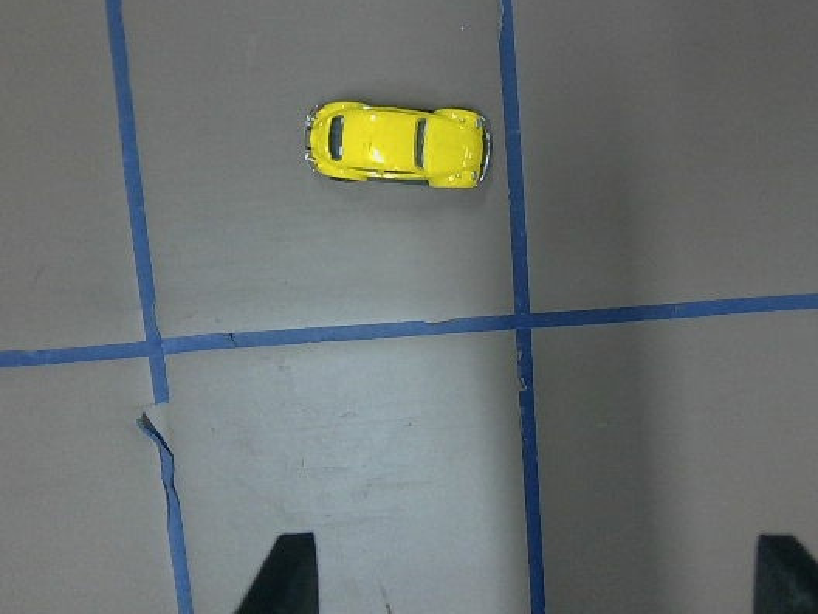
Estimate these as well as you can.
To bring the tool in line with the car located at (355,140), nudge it left.
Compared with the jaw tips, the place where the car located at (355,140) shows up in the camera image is higher.
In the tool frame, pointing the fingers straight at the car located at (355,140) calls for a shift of 0.084 meters to the left and 0.120 meters up.
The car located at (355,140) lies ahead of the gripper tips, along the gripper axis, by 0.280 meters.
